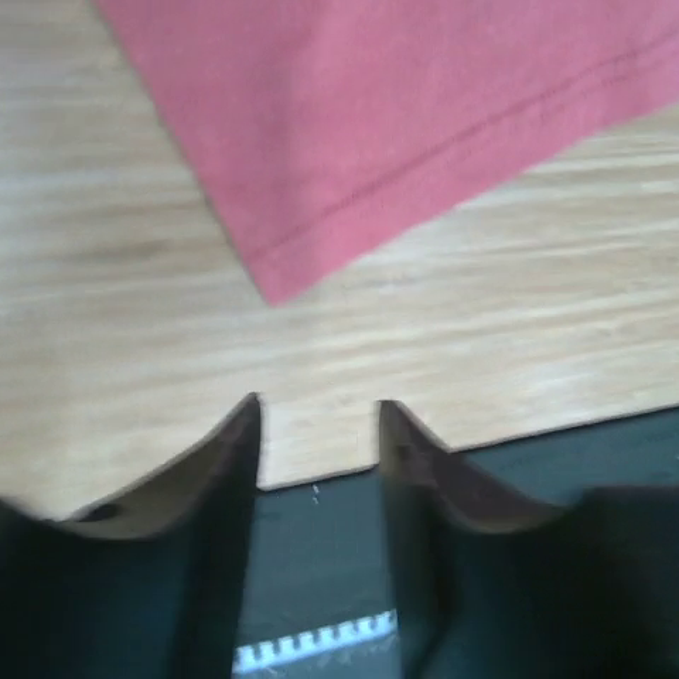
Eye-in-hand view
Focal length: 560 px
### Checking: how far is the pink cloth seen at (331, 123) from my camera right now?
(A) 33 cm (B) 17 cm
(B) 17 cm

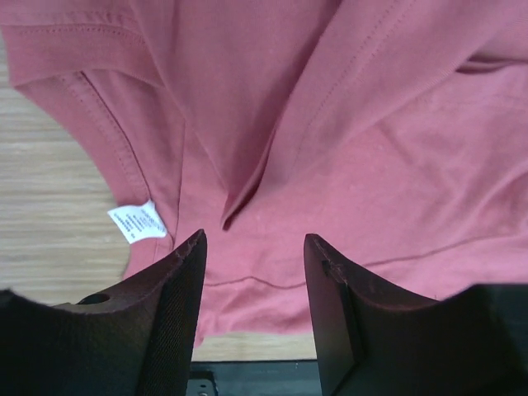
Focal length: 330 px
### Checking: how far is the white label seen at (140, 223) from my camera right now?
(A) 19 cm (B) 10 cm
(A) 19 cm

